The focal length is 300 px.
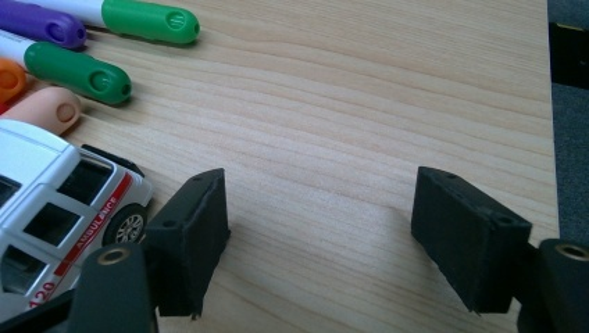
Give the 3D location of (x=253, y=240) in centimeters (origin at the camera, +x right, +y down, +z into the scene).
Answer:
(-1.3, 2.5, 10.3)

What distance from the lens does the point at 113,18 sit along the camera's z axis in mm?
146

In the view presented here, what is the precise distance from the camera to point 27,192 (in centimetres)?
7.0

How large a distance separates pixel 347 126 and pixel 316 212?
0.041 m

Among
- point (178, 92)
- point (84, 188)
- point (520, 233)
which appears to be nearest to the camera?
point (520, 233)

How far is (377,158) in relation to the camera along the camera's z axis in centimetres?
11.9

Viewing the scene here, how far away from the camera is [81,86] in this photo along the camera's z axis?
124mm

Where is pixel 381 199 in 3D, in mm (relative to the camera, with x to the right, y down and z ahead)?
(32, 12, 111)

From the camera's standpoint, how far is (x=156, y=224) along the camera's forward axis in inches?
2.44

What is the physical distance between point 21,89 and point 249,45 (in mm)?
105

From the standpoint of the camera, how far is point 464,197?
0.071 meters

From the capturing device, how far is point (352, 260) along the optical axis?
100 mm

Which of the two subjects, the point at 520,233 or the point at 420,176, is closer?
the point at 520,233

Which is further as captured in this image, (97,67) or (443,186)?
(97,67)

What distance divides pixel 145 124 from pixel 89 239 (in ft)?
0.195

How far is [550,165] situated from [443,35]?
83 millimetres

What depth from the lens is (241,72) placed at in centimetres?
14.4

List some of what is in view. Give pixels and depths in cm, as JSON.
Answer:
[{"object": "toy ambulance", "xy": [54, 208], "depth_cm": 7.6}]
